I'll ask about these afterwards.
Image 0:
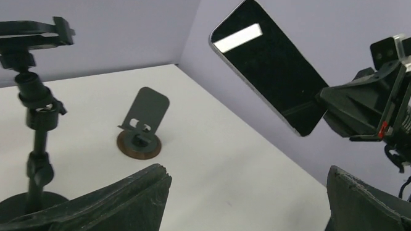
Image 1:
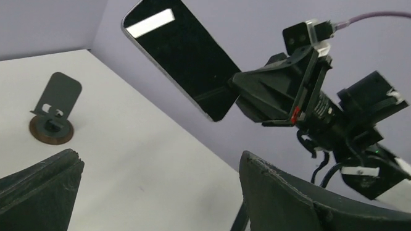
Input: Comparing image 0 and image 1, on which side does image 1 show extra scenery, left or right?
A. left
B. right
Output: B.
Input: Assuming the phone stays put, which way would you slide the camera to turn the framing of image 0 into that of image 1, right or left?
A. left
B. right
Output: B.
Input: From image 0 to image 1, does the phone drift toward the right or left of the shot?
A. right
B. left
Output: B.
